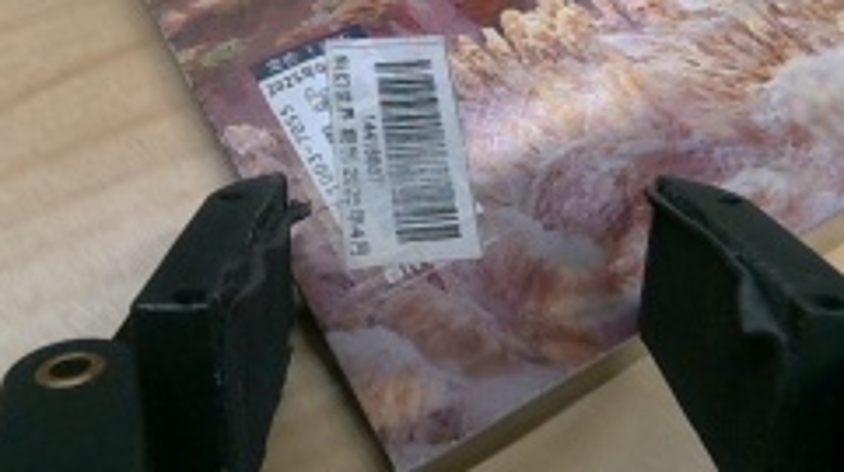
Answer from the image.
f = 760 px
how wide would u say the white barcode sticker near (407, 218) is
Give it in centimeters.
1.7 cm.
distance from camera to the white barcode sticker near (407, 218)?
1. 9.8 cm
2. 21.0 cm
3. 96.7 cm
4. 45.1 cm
1. 9.8 cm
